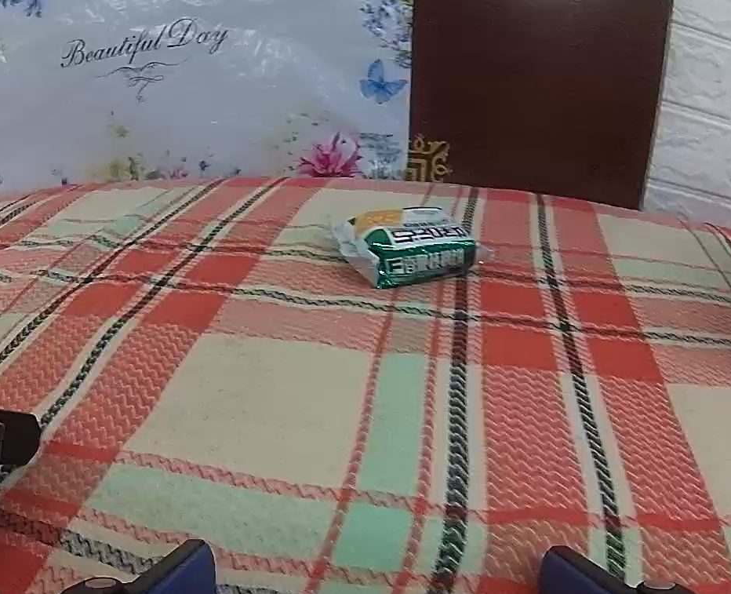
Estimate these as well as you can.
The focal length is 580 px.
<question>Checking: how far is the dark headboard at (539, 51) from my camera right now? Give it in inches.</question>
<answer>16.0 in.</answer>
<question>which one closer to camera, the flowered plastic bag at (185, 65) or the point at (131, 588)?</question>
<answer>The point at (131, 588).</answer>
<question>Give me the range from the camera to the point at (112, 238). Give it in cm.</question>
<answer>33.2 cm.</answer>
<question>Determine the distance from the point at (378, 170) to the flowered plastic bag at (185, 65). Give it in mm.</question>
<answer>185 mm.</answer>
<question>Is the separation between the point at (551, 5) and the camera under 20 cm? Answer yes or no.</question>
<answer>No.</answer>
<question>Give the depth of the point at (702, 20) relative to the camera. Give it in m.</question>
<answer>0.384 m.</answer>
